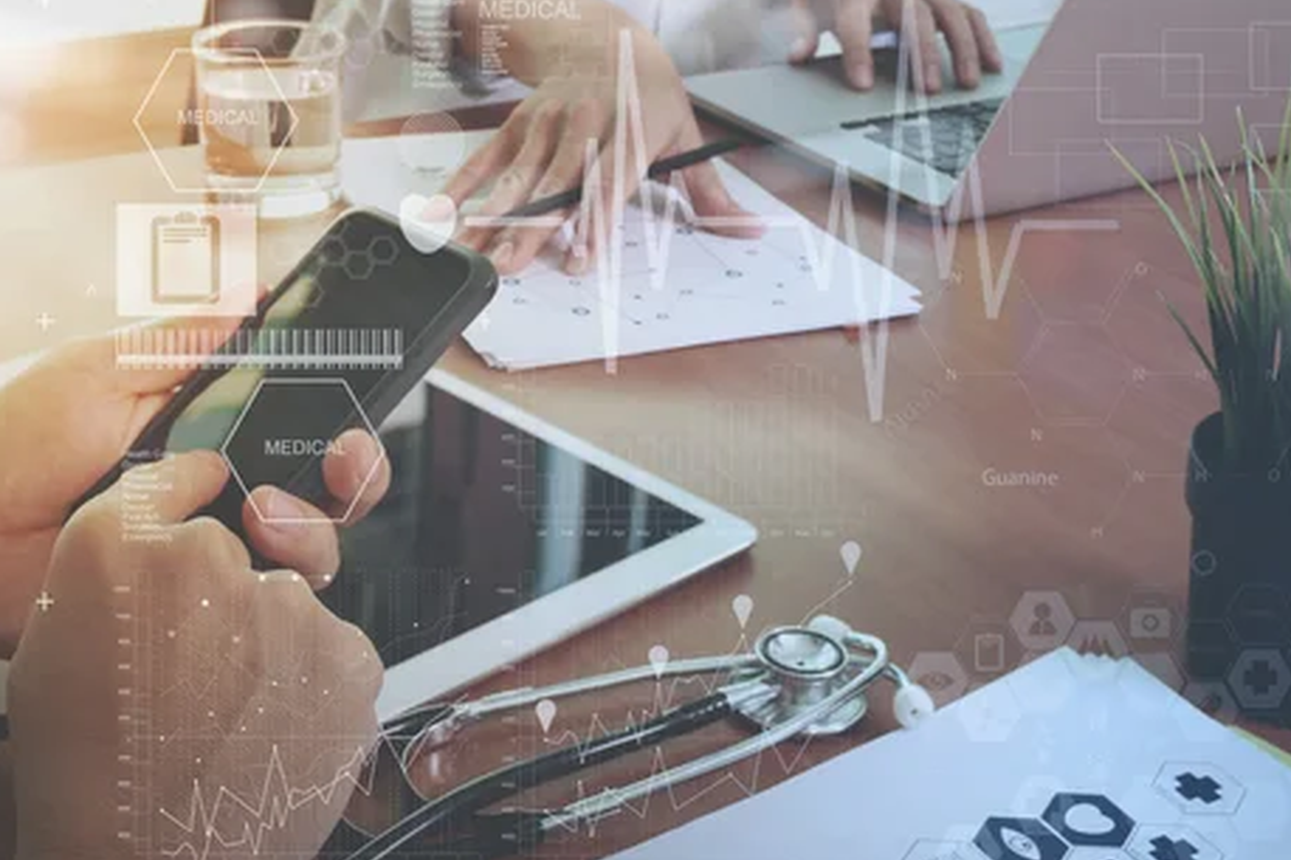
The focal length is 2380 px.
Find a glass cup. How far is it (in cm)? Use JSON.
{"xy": [272, 114], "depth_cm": 96.0}
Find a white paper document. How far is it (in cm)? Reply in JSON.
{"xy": [649, 272], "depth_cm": 92.1}
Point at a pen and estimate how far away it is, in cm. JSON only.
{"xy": [652, 173], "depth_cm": 92.2}
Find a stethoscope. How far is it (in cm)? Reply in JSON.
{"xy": [748, 695], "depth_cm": 75.0}
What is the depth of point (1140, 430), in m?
0.800
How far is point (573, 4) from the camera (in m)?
0.896
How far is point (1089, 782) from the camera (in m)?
0.720
